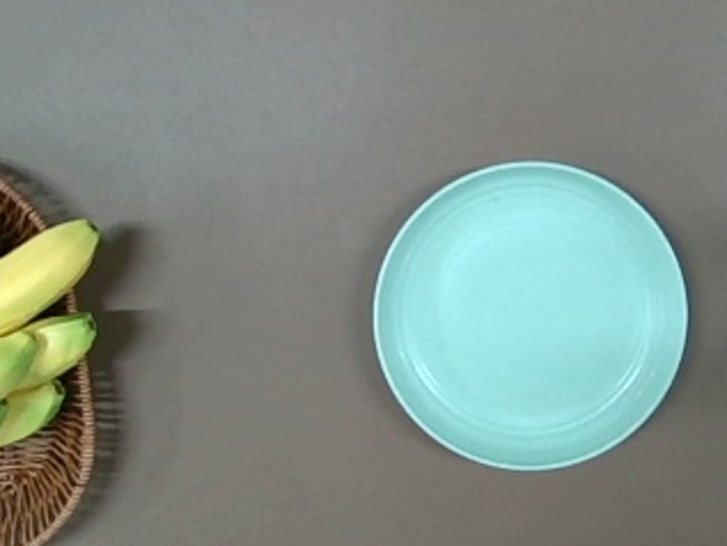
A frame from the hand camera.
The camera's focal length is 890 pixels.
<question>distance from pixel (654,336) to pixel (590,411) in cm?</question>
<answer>7</answer>
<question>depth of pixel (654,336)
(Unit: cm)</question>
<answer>56</answer>
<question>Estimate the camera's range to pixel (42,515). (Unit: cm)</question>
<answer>62</answer>
